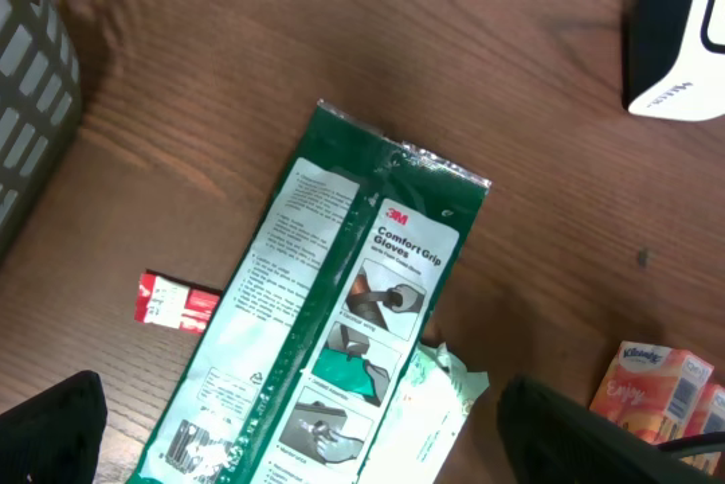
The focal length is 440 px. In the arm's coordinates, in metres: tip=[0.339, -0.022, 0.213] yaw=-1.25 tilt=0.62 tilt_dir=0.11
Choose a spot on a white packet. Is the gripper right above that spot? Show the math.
White packet: at (439, 390)
Spot straight below the gripper: (252, 338)
Error right in the image ≈ 0.126 m
Error up in the image ≈ -0.034 m
Image right, in the arm's axes = (cos(yaw), sin(yaw)) = (cos(-1.25), sin(-1.25)) = (0.315, -0.949)
Image up, in the arm's axes = (-sin(yaw), cos(yaw)) = (0.949, 0.315)
Move = error right × image right + error up × image up = 0.126 × (0.315, -0.949) + (-0.034) × (0.949, 0.315) = (0.007, -0.130) m
Target = tip + move = (0.339, -0.022) + (0.007, -0.130) = (0.346, -0.152) m
Distance to move = √(0.007² + (-0.130)²) = 0.130 m
Lined up (within 0.02 m)? 0.130 ≥ 0.02, so no
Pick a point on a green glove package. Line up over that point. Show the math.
Green glove package: at (275, 410)
Spot straight below the gripper: (252, 338)
Error right in the image ≈ 0.016 m
Error up in the image ≈ -0.046 m
Image right, in the arm's axes = (cos(yaw), sin(yaw)) = (cos(-1.25), sin(-1.25)) = (0.315, -0.949)
Image up, in the arm's axes = (-sin(yaw), cos(yaw)) = (0.949, 0.315)
Move = error right × image right + error up × image up = 0.016 × (0.315, -0.949) + (-0.046) × (0.949, 0.315) = (-0.039, -0.030) m
Target = tip + move = (0.339, -0.022) + (-0.039, -0.030) = (0.300, -0.052) m
Distance to move = √((-0.039)² + (-0.030)²) = 0.049 m
Lined up already (within 0.02 m)? 0.049 ≥ 0.02, so no
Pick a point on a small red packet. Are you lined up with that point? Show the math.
Small red packet: at (177, 304)
Spot straight below the gripper: (252, 338)
Error right in the image ≈ -0.052 m
Error up in the image ≈ 0.022 m
Image right, in the arm's axes = (cos(yaw), sin(yaw)) = (cos(-1.25), sin(-1.25)) = (0.315, -0.949)
Image up, in the arm's axes = (-sin(yaw), cos(yaw)) = (0.949, 0.315)
Move = error right × image right + error up × image up = -0.052 × (0.315, -0.949) + 0.022 × (0.949, 0.315) = (0.004, 0.056) m
Target = tip + move = (0.339, -0.022) + (0.004, 0.056) = (0.343, 0.034) m
Distance to move = √(0.004² + 0.056²) = 0.056 m
Lined up (within 0.02 m)? 0.056 ≥ 0.02, so no
